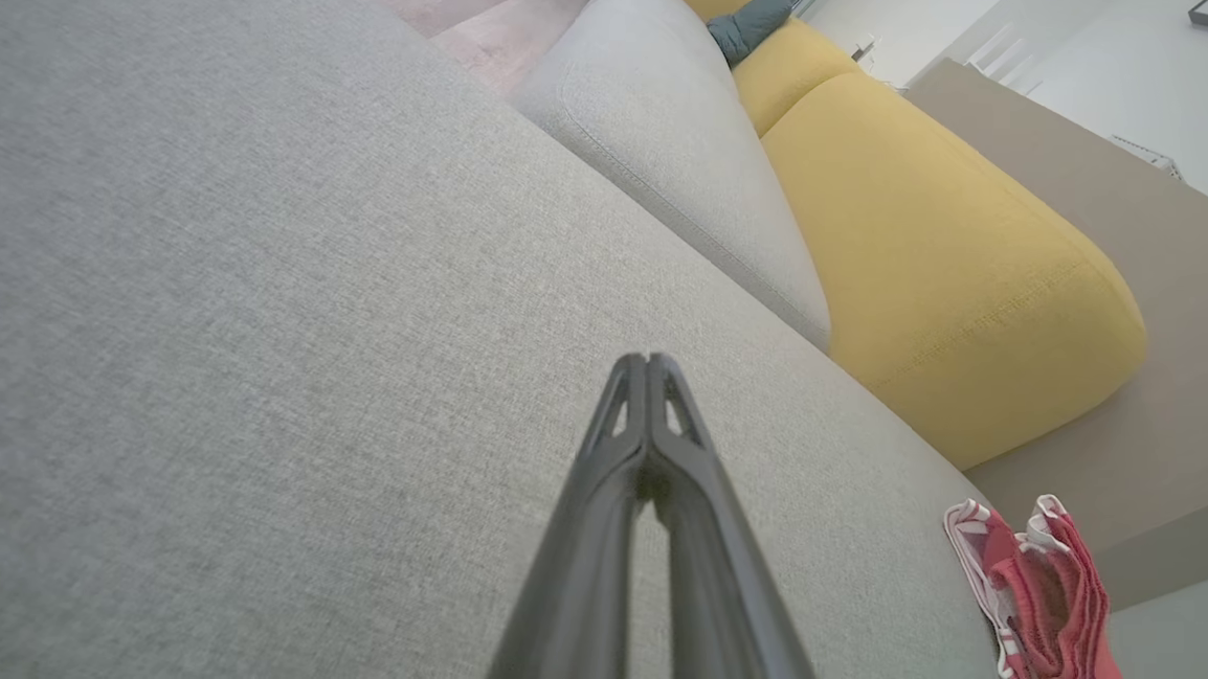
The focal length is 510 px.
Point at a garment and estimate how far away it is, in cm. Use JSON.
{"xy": [1031, 584], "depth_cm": 37.2}
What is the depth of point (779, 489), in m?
0.297
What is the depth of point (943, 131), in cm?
103.0
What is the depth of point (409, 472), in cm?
16.7
